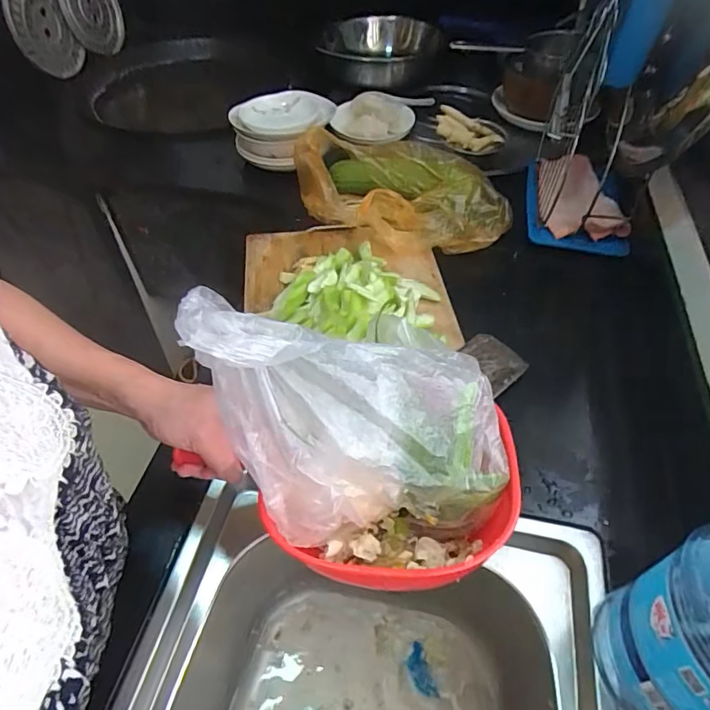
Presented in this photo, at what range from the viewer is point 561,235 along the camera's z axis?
80.7 cm

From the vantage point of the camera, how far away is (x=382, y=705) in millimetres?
589

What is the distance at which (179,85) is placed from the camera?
1.248 meters

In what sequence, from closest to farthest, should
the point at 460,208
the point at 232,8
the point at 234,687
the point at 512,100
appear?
the point at 234,687
the point at 460,208
the point at 512,100
the point at 232,8

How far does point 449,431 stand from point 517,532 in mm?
226

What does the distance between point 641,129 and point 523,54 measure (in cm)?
36.9

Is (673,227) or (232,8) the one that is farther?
(232,8)

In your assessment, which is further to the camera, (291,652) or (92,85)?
(92,85)

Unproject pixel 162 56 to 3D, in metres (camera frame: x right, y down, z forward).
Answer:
(-0.503, -0.782, 1.308)

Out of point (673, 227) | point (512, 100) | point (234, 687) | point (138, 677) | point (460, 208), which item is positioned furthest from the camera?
point (512, 100)

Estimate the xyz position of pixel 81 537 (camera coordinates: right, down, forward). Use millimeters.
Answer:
(-184, 123, 337)

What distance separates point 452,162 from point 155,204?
59.2 cm

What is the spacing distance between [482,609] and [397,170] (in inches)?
26.07

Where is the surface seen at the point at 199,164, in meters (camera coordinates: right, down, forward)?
(-0.299, -0.367, 0.964)

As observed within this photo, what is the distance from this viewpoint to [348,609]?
649mm

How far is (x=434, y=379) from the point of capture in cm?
37.3

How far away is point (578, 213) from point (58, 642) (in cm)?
84.1

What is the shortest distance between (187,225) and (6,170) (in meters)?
0.360

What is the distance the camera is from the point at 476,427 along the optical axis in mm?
379

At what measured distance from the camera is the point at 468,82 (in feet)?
3.611

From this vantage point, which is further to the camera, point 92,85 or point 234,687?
point 92,85

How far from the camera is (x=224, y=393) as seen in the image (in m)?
0.333

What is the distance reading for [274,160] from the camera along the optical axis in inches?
35.00
